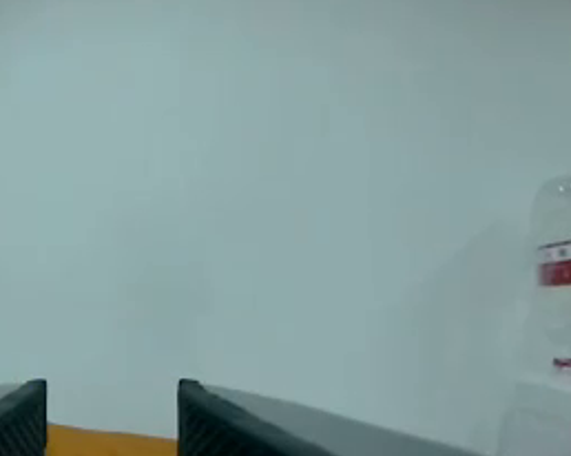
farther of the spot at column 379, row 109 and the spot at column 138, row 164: the spot at column 379, row 109
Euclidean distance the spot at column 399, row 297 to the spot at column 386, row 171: 31.7 cm
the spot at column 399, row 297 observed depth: 90.0 cm
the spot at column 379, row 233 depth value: 91.4 cm
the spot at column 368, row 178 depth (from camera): 93.2 cm
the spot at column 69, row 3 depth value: 81.8 cm
